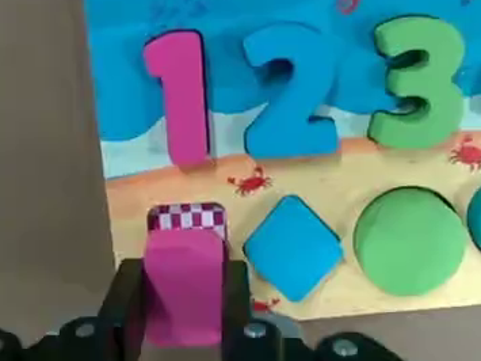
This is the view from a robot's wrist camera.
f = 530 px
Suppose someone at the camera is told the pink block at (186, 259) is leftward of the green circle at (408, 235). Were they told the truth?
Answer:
Yes.
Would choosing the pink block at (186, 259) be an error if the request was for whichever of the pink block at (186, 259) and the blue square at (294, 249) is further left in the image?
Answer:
No.
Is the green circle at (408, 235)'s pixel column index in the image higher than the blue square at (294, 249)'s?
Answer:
Yes.
